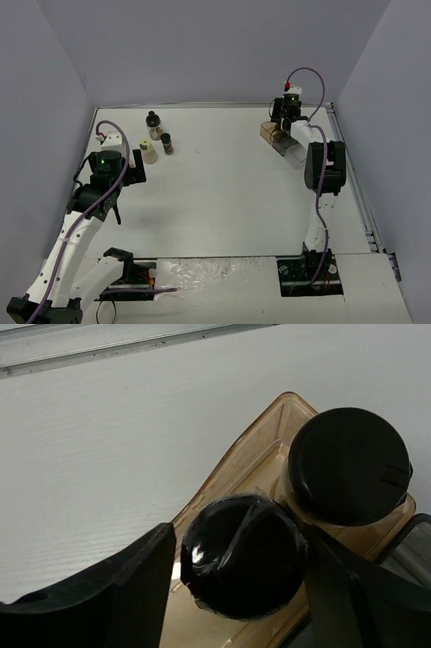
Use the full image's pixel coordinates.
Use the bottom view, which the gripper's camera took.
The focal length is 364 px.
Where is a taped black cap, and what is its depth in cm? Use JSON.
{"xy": [241, 554], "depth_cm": 11.1}
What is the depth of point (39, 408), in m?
0.237
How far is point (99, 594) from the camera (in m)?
0.078
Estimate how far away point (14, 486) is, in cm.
22.9
